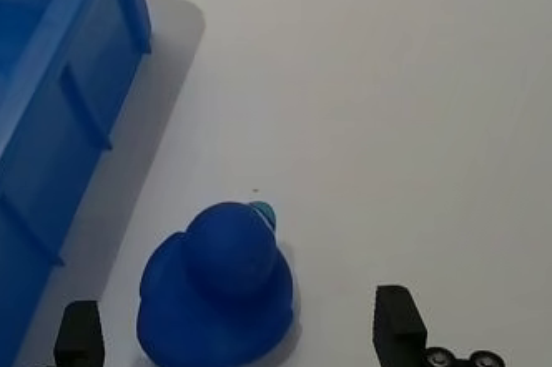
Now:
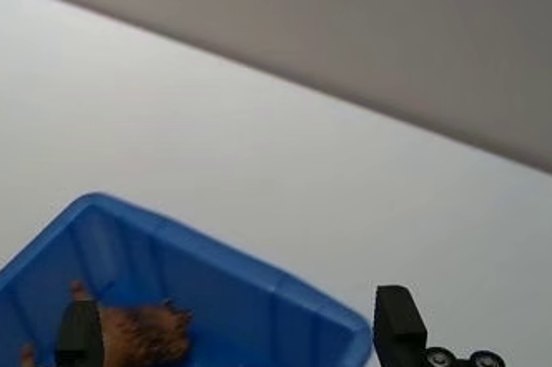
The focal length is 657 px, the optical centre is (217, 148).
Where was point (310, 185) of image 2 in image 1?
out of view
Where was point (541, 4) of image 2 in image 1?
out of view
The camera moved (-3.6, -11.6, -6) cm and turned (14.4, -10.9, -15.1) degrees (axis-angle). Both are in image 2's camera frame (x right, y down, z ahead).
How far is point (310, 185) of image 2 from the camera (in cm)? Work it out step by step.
Match in image 1: out of view, so can't triangulate
Estimated depth ~ 46.0 cm
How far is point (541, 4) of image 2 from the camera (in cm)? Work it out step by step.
Match in image 1: out of view, so can't triangulate
Estimated depth ~ 39.8 cm
